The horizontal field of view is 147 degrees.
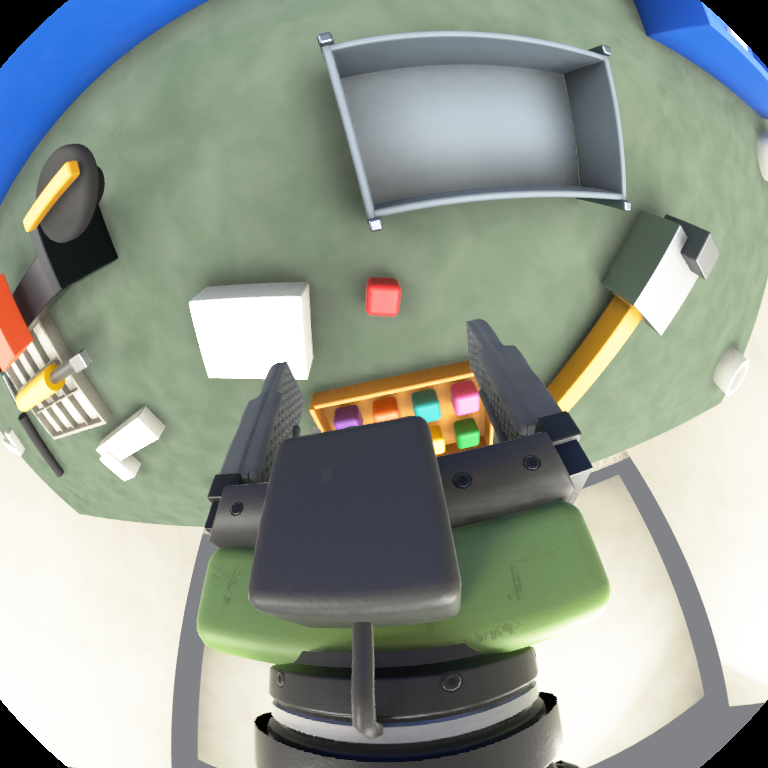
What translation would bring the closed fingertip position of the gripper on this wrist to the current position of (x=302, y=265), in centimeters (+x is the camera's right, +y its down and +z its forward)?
(-6.3, -8.3, 6.3)

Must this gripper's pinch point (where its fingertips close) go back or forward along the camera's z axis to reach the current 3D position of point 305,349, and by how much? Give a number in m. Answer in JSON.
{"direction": "forward", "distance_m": 0.073}

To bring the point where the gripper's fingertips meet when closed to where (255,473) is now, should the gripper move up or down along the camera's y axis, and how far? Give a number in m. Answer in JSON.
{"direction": "down", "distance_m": 0.043}

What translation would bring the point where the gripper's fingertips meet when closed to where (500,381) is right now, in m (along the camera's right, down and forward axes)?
(0.045, 0.011, -0.053)

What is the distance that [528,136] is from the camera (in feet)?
0.507

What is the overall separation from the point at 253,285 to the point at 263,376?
77 millimetres

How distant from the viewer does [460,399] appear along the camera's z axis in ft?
0.910

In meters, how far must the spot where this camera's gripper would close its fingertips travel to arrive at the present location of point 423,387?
0.147

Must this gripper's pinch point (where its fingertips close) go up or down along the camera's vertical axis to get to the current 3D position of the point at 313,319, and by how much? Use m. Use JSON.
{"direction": "up", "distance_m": 0.044}

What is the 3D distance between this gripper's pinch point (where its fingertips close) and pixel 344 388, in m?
0.141

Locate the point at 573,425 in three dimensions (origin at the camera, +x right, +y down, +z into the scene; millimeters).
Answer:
(58, 13, 78)

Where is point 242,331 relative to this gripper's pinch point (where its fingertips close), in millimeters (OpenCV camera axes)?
(-108, -30, 56)

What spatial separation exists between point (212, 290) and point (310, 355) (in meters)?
0.104

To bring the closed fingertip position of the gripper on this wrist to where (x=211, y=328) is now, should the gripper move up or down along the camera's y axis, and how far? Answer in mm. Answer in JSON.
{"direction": "up", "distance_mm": 33}

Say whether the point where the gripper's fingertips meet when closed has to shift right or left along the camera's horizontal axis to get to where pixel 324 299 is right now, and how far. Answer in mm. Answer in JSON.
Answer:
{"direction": "left", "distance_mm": 47}

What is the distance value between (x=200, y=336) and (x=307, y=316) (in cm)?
9.3

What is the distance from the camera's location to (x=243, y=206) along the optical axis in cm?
18.5

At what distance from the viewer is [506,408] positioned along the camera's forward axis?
3.82 inches

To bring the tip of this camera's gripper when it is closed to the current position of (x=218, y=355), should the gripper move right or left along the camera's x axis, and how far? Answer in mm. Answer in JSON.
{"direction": "left", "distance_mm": 137}

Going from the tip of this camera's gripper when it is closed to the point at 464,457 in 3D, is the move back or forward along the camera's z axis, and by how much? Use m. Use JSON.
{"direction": "back", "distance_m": 0.087}
